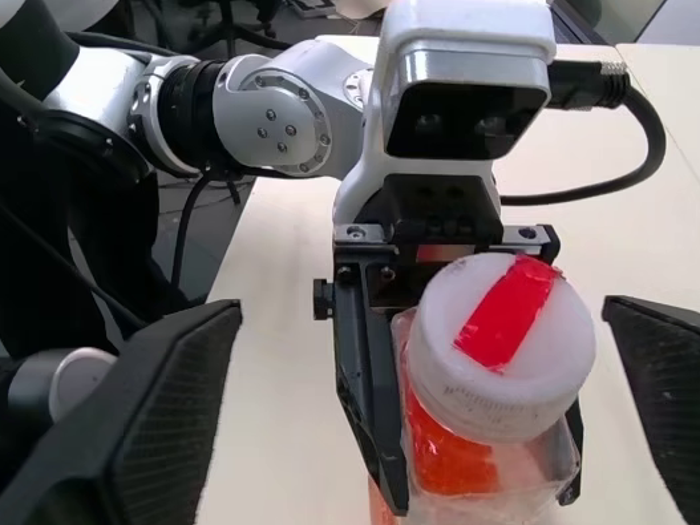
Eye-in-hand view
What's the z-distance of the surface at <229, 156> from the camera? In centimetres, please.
28.5 centimetres
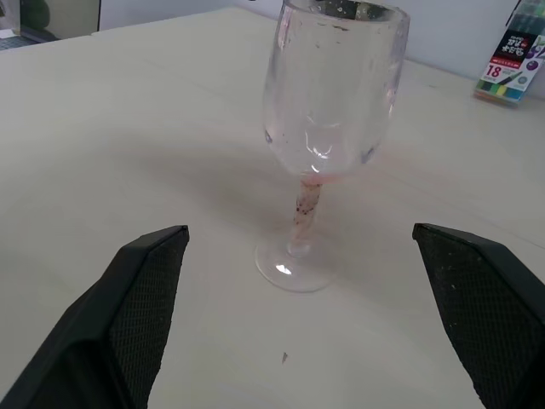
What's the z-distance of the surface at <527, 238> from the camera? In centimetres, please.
30.0 centimetres
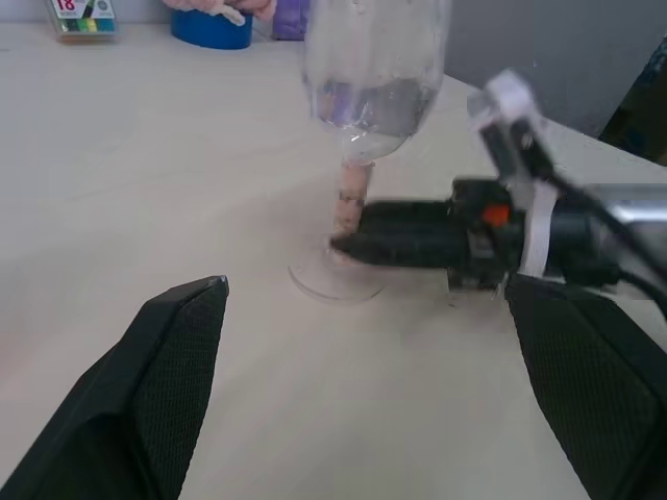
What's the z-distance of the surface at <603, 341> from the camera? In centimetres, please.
6.7 centimetres
